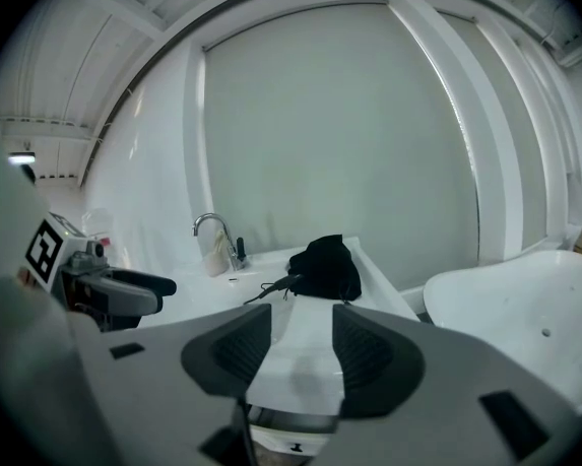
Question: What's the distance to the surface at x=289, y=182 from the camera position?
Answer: I'd estimate 74.8 cm.

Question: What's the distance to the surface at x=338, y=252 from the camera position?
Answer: I'd estimate 39.7 cm.

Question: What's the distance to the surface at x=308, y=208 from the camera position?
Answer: I'd estimate 74.8 cm.

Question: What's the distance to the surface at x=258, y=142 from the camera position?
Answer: I'd estimate 75.2 cm.

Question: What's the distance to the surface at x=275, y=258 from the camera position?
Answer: I'd estimate 64.9 cm.

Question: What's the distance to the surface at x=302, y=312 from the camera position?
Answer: I'd estimate 30.4 cm.

